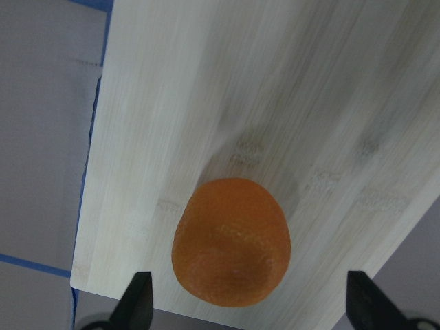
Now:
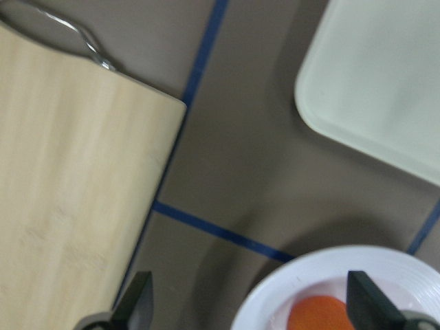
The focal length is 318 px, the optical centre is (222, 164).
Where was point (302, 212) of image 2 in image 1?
out of view
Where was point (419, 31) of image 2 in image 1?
out of view
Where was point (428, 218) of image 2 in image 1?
out of view
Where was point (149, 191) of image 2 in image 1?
out of view
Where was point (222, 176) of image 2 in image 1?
out of view
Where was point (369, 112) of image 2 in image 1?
out of view
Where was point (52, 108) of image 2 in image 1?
out of view
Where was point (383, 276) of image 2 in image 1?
out of view
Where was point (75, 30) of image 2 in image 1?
out of view
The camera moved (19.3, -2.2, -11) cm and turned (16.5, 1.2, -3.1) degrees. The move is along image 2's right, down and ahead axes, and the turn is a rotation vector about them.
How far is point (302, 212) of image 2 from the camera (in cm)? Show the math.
Same point in image 1: out of view, so can't triangulate
Estimated depth ≈ 30.4 cm
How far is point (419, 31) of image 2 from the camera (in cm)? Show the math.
Same point in image 1: out of view, so can't triangulate
Estimated depth ≈ 26.4 cm
